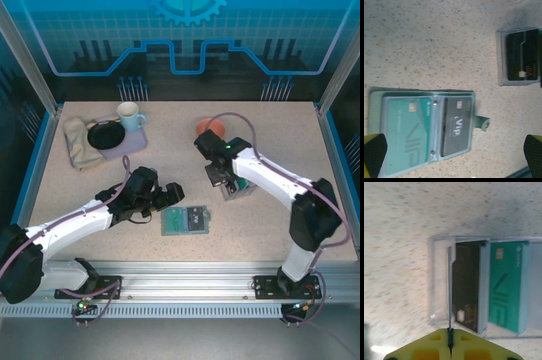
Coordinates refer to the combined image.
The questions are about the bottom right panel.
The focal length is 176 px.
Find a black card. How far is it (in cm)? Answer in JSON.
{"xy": [466, 280], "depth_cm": 17.8}
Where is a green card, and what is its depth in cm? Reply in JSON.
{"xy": [506, 285], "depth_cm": 17.0}
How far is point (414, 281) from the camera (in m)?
0.205
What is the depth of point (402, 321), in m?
0.207
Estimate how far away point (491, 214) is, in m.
0.219
